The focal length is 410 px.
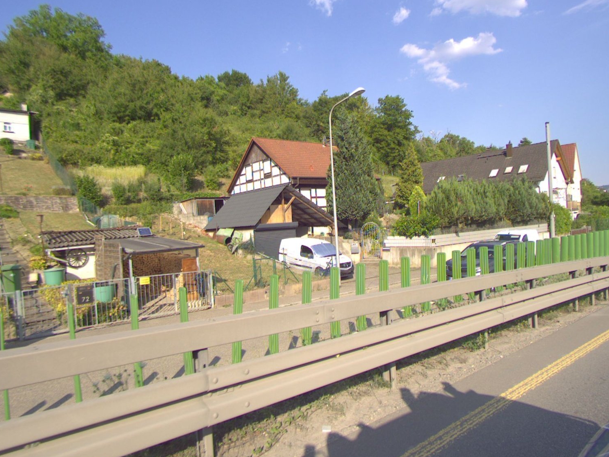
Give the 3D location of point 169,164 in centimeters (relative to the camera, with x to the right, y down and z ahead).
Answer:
(-1329, -600, 3928)

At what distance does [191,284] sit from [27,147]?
123 feet

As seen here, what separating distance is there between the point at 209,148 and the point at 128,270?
3727 centimetres

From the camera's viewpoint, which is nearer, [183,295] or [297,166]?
[183,295]

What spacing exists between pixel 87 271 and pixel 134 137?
32.0 meters

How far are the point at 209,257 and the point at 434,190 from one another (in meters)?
13.3

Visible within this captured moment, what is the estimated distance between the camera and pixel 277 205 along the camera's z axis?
2338 centimetres

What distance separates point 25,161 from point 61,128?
6.52 metres

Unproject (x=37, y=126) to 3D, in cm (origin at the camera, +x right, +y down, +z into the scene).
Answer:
(-3012, -1100, 4456)

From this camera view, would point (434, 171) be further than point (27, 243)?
Yes

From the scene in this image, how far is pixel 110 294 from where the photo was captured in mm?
12550

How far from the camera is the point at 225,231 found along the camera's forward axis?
23.9 metres

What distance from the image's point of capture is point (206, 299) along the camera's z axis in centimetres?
1388

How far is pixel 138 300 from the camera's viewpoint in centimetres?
1424

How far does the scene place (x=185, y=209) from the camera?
2965 cm

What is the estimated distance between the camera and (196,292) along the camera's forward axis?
13902 mm

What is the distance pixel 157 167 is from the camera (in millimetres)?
43236

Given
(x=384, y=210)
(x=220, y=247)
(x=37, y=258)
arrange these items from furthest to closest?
(x=384, y=210)
(x=220, y=247)
(x=37, y=258)

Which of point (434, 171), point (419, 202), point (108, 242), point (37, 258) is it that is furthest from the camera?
point (434, 171)

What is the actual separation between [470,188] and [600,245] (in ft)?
29.8

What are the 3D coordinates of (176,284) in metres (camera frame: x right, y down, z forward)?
(-4.06, 1.70, 12.66)

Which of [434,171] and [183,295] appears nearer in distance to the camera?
[183,295]

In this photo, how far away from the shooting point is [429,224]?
74.6ft
